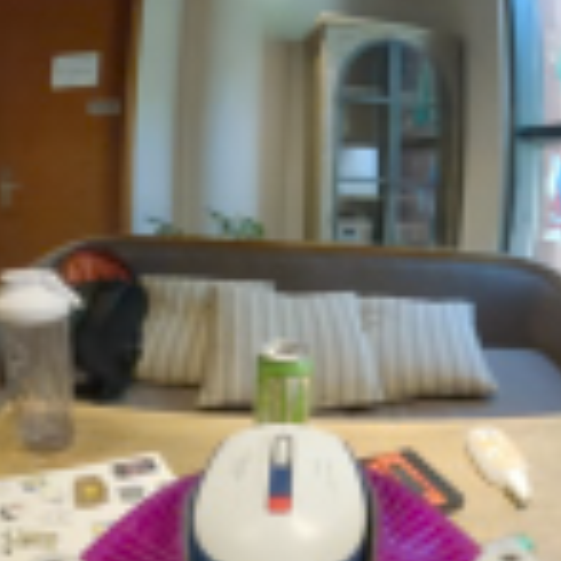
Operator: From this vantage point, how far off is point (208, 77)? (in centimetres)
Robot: 283.0
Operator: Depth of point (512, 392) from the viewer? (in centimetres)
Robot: 120.6
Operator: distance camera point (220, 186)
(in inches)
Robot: 115.7
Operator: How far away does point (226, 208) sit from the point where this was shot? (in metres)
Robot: 2.963
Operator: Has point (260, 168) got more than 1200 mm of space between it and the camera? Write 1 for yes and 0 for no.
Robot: 1
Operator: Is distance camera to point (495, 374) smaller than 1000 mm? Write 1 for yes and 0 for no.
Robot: 0
